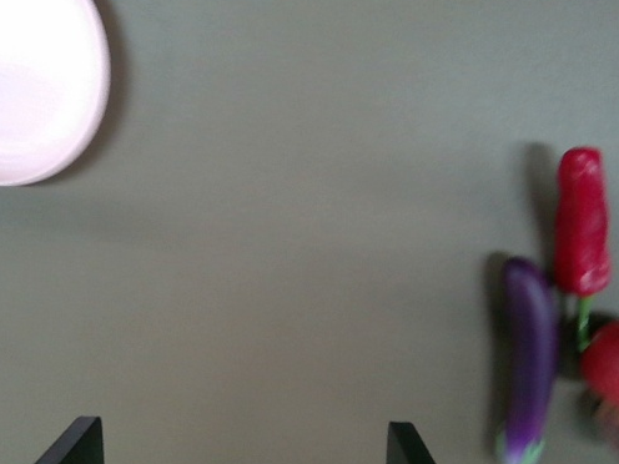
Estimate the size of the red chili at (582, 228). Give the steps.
Real size ≈ 11.7 cm
Edges: (582, 147), (582, 296)
Apparent size = 296 − 147 = 149 px
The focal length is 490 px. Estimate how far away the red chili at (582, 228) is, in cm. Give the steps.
Depth = focal length × real size / apparent size = 490 × 11.7 / 149 = 38.5 cm
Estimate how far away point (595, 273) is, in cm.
38.0
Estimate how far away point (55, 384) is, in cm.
48.3
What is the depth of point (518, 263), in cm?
40.2
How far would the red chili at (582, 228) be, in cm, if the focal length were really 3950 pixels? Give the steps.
Depth = focal length × real size / apparent size = 3950 × 11.7 / 149 = 310.2 cm
